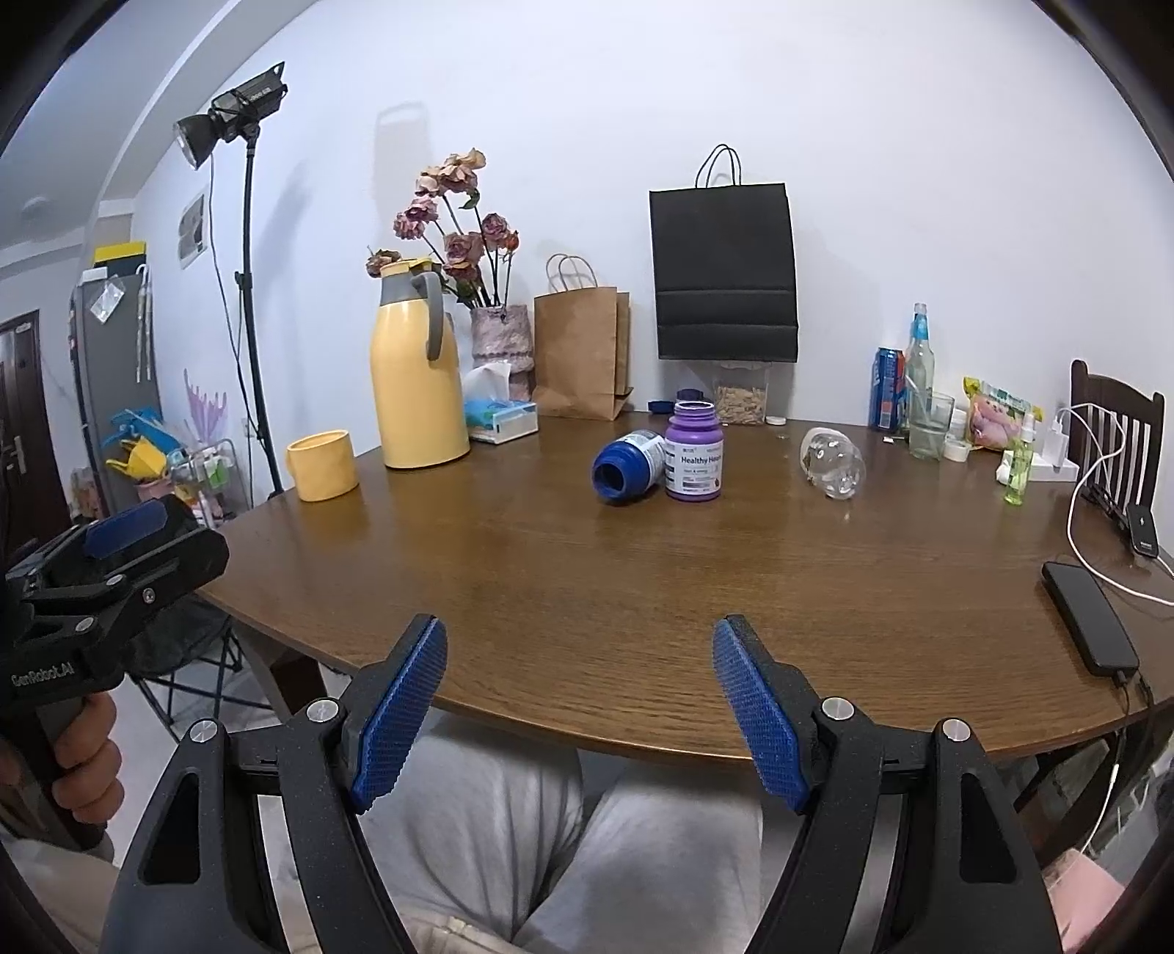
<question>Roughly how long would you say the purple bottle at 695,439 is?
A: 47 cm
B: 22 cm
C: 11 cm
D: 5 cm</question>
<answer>C</answer>
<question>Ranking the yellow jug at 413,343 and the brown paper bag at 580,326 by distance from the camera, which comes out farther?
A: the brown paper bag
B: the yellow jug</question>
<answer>A</answer>
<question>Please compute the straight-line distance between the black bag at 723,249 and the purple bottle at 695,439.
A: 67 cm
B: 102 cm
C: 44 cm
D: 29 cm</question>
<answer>C</answer>
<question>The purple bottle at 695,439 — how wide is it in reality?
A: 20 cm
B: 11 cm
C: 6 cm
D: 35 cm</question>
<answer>C</answer>
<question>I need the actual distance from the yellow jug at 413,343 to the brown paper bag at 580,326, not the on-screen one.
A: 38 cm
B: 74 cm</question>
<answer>A</answer>
